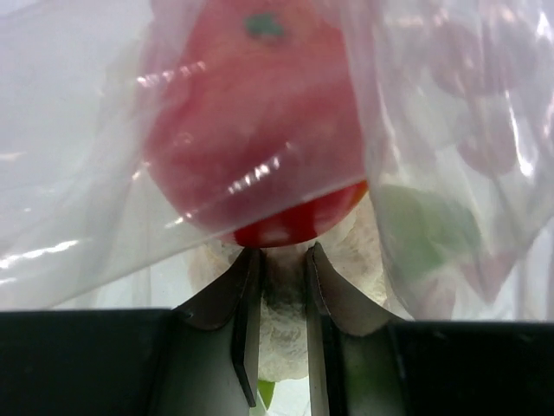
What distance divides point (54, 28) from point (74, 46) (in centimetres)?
2.3

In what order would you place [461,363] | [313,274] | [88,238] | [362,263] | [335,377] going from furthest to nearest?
[88,238] > [362,263] > [313,274] > [335,377] > [461,363]

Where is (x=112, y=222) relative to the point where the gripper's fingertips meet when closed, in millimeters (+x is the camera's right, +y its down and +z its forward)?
(-141, -8, 128)

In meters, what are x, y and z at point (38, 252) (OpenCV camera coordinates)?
(-0.195, 0.035, 0.268)

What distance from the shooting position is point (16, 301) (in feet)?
0.838

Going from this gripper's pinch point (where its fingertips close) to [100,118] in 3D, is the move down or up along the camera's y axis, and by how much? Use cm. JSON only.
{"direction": "up", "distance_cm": 9.5}

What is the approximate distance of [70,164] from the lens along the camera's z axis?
280 millimetres

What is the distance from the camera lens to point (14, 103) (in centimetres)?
28.1

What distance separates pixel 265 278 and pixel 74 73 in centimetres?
26.6

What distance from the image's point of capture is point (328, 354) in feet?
0.256

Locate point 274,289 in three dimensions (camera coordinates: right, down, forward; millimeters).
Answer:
(-3, 34, 140)

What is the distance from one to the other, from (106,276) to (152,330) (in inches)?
10.51

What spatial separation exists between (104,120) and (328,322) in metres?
0.279

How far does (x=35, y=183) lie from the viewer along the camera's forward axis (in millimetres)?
278

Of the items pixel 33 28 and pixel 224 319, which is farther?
pixel 33 28

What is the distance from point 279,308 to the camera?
140 mm

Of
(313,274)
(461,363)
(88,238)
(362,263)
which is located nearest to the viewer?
(461,363)

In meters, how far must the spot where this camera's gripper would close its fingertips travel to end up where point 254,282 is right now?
0.035

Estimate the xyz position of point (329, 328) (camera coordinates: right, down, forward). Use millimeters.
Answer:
(11, 28, 79)

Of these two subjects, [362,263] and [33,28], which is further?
[33,28]

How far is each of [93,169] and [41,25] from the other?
0.437 feet

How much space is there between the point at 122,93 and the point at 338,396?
0.293m

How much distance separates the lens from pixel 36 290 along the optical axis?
261 mm

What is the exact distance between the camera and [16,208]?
27.5 centimetres

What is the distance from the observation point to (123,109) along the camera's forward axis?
28.3 centimetres

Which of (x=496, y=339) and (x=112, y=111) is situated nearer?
(x=496, y=339)

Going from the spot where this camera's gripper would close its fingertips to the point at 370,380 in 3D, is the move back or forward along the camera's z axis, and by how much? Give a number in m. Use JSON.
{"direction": "back", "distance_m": 0.096}
